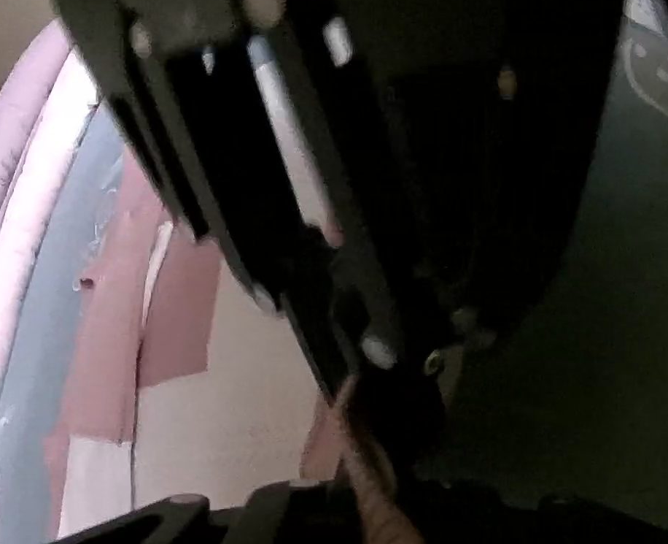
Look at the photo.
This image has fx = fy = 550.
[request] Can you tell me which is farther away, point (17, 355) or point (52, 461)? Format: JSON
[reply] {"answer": "point (17, 355)"}
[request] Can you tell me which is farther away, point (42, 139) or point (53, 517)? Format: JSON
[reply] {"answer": "point (42, 139)"}
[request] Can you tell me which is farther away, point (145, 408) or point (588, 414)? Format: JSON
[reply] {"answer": "point (145, 408)"}
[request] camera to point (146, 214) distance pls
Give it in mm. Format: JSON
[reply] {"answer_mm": 498}
